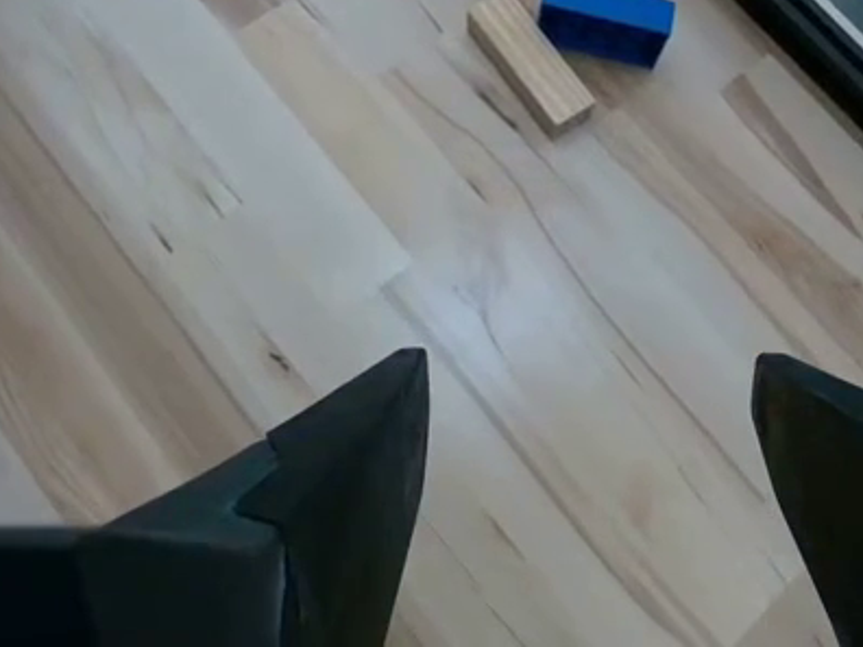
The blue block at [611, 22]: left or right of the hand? Right.
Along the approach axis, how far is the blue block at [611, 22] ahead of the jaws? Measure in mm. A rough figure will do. 262 millimetres.
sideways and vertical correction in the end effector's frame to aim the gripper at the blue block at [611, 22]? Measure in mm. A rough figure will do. Right: 28 millimetres; up: 43 millimetres.
